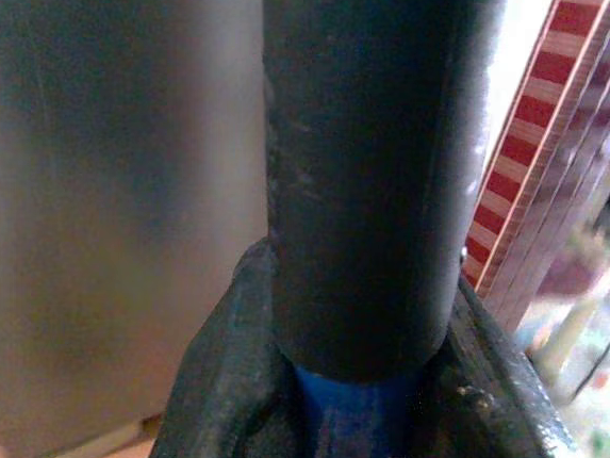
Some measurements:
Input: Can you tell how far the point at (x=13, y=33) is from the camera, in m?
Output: Close to 0.455m.
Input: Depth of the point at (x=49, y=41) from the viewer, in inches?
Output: 18.6in from the camera.
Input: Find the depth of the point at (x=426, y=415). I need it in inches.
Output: Somewhere near 2.6in.
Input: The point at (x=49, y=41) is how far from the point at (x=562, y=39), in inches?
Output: About 21.6in apart.
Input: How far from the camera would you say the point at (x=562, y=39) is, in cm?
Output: The camera is 42.9cm from the point at (x=562, y=39).
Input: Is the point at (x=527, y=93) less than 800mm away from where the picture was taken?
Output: Yes
